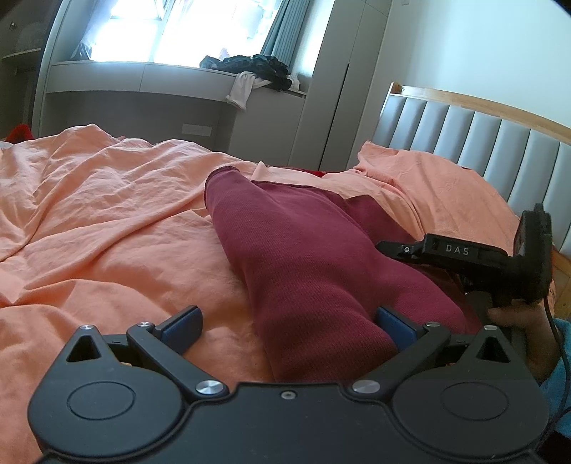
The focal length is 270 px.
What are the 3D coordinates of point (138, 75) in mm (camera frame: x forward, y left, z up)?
(1164, 908, 1024)

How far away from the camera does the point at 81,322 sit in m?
0.115

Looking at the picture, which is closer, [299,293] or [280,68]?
[299,293]

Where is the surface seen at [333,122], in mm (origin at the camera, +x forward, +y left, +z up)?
(1884, -338, 944)

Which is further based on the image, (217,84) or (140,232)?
(217,84)

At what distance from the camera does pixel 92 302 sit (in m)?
0.134

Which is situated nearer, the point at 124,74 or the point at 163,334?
the point at 163,334

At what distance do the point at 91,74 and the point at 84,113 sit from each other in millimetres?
576

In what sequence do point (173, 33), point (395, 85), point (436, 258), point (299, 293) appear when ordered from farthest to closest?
point (173, 33), point (395, 85), point (436, 258), point (299, 293)

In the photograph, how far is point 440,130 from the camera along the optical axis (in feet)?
3.603

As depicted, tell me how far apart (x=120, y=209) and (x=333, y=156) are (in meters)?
1.963

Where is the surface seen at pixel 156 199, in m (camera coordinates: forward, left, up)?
(0.322, 0.177, 0.062)

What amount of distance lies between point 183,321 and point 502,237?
649mm

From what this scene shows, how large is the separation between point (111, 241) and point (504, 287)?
0.361 m

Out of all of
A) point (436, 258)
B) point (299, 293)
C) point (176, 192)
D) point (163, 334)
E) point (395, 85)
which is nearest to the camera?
point (163, 334)

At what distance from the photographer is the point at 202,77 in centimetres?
135.5

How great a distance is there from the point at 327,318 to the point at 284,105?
1845mm

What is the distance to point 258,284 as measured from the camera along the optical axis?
0.145 m

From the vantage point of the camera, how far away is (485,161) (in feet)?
2.953

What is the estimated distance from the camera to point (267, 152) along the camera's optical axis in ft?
5.925

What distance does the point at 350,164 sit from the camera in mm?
2065

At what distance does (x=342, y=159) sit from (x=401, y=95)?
0.823 meters

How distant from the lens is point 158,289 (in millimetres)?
161
